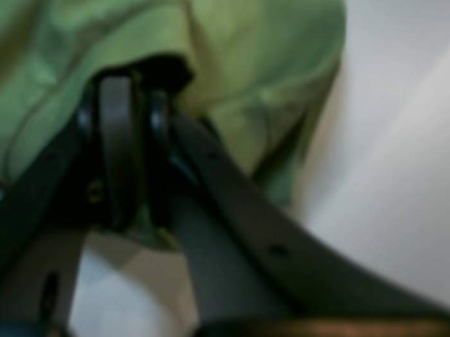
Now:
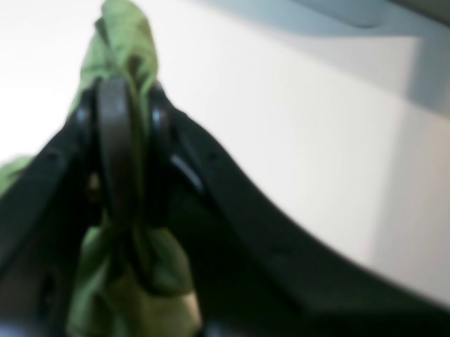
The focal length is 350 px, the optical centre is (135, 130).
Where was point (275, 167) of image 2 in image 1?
out of view
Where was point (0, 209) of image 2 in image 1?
on the gripper
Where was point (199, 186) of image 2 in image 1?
on the gripper
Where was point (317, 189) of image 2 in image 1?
out of view
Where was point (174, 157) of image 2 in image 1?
on the gripper
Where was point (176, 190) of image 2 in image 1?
on the gripper
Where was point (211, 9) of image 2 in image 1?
out of view
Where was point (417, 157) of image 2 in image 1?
out of view
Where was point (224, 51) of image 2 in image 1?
out of view
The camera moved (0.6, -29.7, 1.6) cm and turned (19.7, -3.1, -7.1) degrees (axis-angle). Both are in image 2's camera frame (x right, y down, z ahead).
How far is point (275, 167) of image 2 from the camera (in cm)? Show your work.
Same point in image 1: out of view, so can't triangulate
Estimated depth ≈ 29.9 cm
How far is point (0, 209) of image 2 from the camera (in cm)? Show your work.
Same point in image 1: it moves with the camera, so can't triangulate
Estimated depth ≈ 6.8 cm
